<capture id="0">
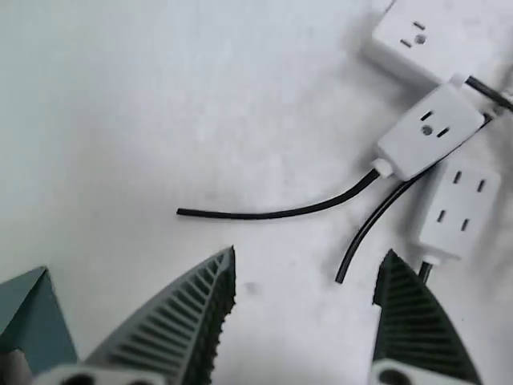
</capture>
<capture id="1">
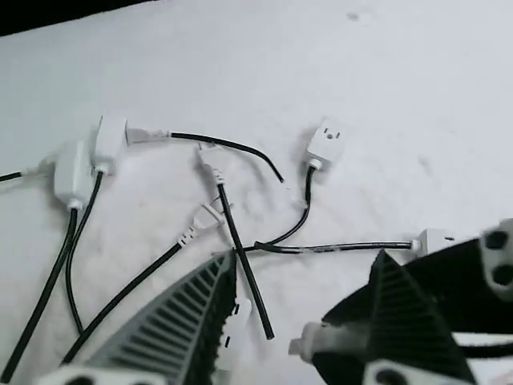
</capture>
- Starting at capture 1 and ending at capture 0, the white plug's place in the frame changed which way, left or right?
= right
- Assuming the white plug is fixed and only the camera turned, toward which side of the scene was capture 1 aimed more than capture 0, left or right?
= right
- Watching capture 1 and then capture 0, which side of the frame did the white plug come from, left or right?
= left
